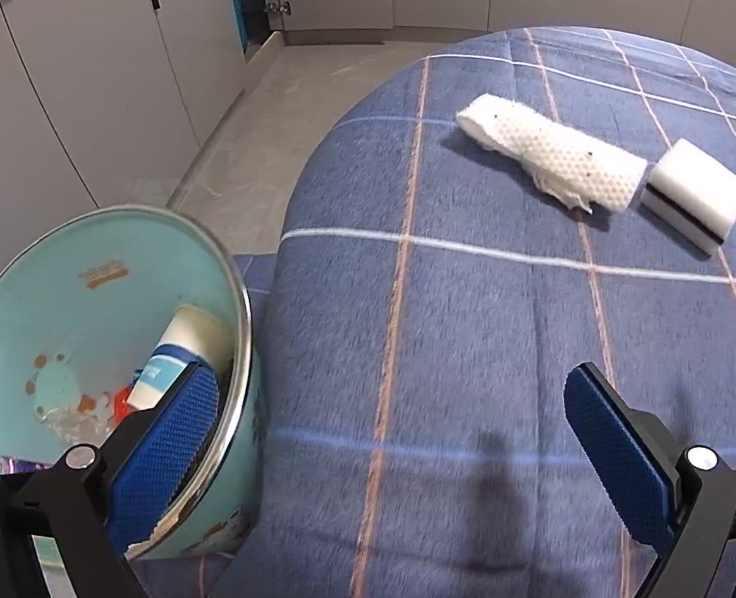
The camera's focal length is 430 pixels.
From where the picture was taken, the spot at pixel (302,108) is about 1.332 m away.
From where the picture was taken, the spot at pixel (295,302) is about 0.179 m away.
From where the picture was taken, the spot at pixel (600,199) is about 0.192 m away.
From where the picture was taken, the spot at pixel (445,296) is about 0.177 m away.
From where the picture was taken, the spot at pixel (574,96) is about 0.263 m away.
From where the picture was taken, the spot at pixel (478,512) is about 0.128 m away.
